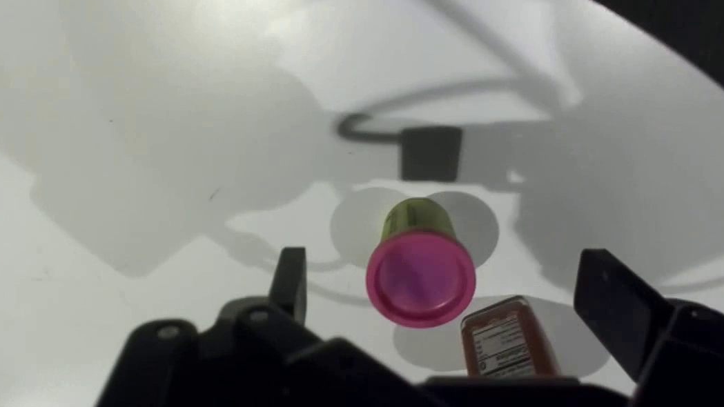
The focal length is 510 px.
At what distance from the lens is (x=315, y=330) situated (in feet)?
1.045

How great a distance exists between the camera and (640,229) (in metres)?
0.274

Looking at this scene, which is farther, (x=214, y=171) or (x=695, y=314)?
(x=214, y=171)

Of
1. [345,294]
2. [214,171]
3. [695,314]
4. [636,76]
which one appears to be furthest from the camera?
[345,294]

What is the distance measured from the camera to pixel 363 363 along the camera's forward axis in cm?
9.2

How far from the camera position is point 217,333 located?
4.59 inches

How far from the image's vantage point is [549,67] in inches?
9.56

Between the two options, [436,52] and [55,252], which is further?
[55,252]

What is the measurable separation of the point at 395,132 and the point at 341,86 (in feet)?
0.118

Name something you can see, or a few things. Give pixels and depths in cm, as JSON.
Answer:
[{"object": "pink-lidded cup", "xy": [421, 279], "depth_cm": 24.0}]

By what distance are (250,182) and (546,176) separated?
159 mm

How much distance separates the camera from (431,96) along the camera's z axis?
0.252 m

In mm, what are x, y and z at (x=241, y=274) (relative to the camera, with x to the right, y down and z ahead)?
(-73, 43, 306)

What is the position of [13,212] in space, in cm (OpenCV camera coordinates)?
(-21.1, 0.5, 30.1)

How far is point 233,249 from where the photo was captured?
0.299 metres

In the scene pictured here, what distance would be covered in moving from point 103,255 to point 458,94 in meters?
0.231

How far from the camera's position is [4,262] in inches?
12.45

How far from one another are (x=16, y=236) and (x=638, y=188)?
14.16 inches
